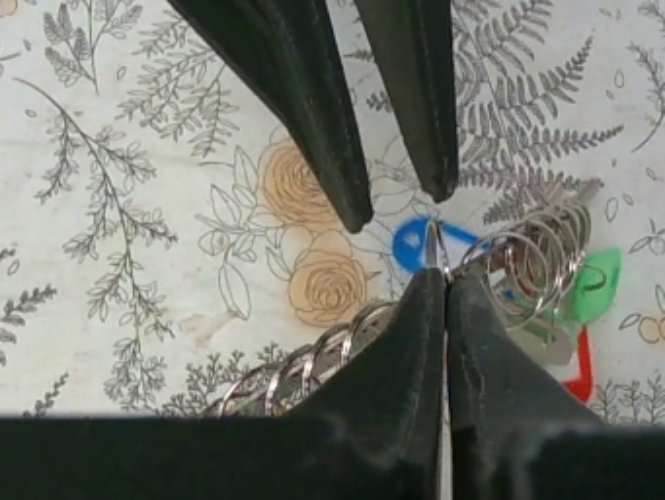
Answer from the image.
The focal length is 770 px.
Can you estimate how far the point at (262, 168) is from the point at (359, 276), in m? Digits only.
0.052
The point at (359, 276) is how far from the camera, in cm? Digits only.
25.9
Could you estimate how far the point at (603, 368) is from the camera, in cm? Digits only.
24.6
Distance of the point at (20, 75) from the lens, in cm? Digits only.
28.9
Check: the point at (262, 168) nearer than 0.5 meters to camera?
Yes.
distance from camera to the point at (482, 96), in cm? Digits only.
28.6
